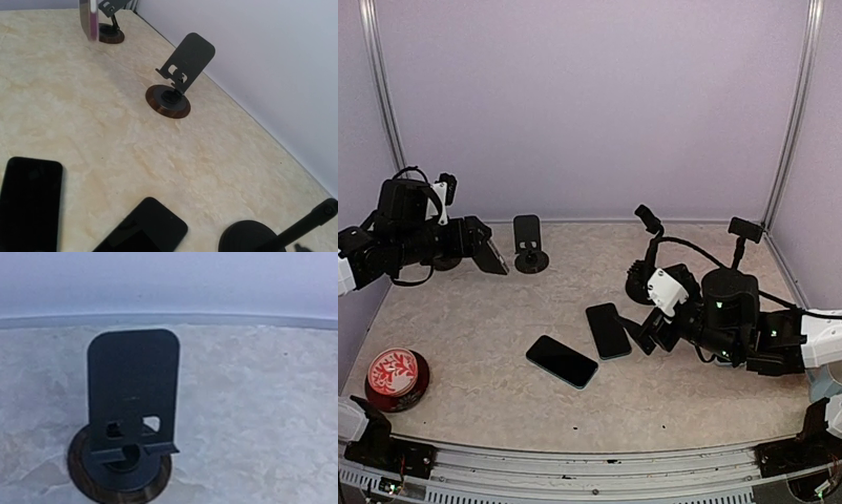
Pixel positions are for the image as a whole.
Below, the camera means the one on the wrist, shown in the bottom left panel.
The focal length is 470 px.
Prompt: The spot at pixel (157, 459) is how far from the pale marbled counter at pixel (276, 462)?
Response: 12.5 cm

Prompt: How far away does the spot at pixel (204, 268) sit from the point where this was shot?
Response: 55.3 cm

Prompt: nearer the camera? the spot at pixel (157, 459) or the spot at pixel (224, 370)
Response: the spot at pixel (157, 459)

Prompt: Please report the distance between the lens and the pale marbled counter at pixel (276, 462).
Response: 45.0 cm

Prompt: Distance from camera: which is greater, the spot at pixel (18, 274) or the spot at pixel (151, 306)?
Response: the spot at pixel (151, 306)

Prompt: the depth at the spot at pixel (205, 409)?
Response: 47.7 cm

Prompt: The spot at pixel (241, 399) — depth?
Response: 49.7 cm

